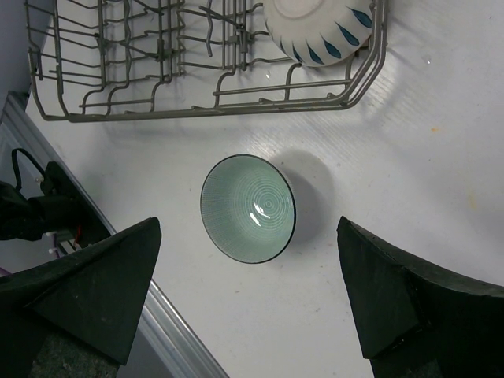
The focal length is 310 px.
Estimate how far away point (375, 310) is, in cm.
10.0
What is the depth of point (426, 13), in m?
0.271
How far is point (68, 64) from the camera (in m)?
0.521
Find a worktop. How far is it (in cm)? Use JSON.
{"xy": [409, 157], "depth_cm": 29.0}
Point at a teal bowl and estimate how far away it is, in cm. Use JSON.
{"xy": [248, 206], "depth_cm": 36.2}
